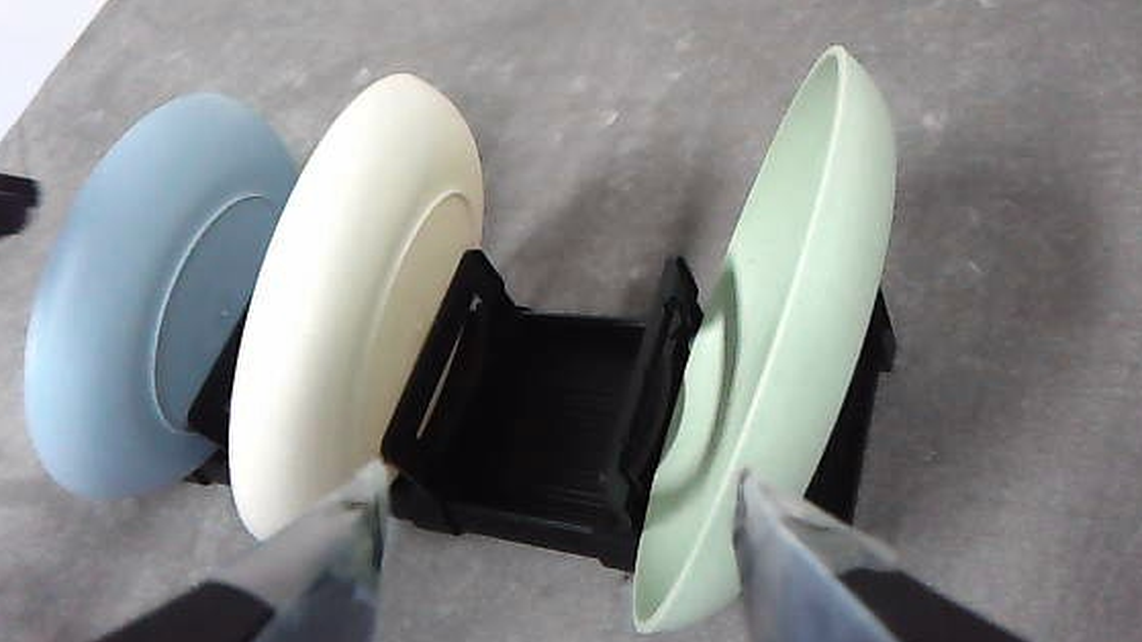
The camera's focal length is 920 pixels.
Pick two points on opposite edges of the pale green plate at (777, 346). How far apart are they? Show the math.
True size ≈ 16.0 cm
Edges: (677, 626), (872, 81)
Size in the image = √((872 − 677)² + (626 − 81)²) = 579 px
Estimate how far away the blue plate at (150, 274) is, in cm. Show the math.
True size ≈ 18.3 cm
Edges: (87, 496), (209, 95)
Size in the image = √((209 − 87)² + (496 − 95)²) = 419 px
Distance = focal length × true size ÷ size in the image = 920 × 18.3 ÷ 419 = 40.2 cm
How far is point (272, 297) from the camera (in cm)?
28.7
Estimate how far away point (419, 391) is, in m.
0.393
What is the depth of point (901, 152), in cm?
44.5
